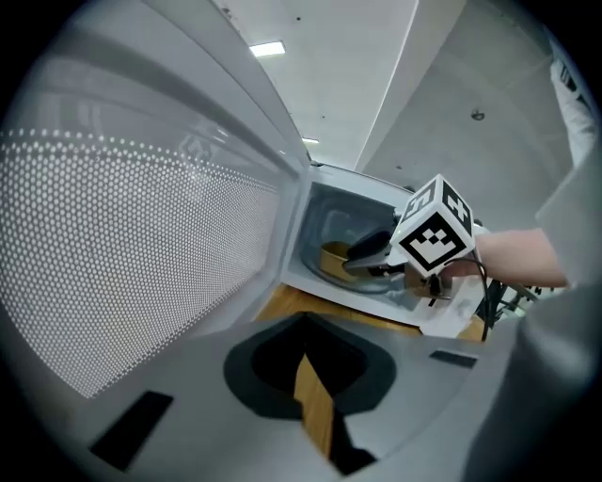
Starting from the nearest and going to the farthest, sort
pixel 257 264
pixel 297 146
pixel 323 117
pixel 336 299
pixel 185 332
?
pixel 185 332, pixel 297 146, pixel 257 264, pixel 336 299, pixel 323 117

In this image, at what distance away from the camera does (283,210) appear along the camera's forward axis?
19.2cm

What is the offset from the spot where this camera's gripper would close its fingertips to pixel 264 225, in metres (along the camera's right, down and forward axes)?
(-0.050, -0.072, 0.051)

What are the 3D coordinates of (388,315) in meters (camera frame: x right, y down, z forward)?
(0.183, 0.156, 0.250)

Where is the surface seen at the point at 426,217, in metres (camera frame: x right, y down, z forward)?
(0.114, -0.021, 0.103)

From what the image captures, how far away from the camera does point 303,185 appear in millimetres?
225

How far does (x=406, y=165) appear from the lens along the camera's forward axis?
349.3 cm

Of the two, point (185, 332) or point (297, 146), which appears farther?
point (297, 146)

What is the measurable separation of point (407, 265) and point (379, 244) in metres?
0.09

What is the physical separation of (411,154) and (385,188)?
4627mm

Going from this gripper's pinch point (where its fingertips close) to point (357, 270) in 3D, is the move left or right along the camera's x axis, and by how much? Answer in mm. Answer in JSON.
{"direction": "right", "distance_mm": 86}

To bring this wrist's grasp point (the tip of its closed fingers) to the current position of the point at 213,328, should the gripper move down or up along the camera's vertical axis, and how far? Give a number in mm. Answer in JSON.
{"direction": "down", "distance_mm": 29}

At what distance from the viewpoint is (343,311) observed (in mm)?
271

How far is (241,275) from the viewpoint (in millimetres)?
147

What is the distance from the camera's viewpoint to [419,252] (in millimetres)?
120

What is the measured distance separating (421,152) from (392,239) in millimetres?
4581

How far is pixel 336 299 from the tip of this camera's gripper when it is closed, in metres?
0.18

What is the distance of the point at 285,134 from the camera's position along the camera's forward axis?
0.357 ft

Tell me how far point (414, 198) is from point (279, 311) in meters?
0.27

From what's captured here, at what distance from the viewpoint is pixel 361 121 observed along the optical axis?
9.470 ft

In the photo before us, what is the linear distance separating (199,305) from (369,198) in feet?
0.85

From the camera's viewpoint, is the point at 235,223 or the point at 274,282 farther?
the point at 274,282

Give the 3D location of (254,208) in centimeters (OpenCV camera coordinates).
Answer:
(-4.4, -3.2, 12.9)

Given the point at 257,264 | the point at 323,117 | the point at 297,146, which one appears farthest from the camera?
the point at 323,117

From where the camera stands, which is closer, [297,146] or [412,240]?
[412,240]

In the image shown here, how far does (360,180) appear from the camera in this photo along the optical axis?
0.689 feet

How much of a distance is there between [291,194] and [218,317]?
17.4cm
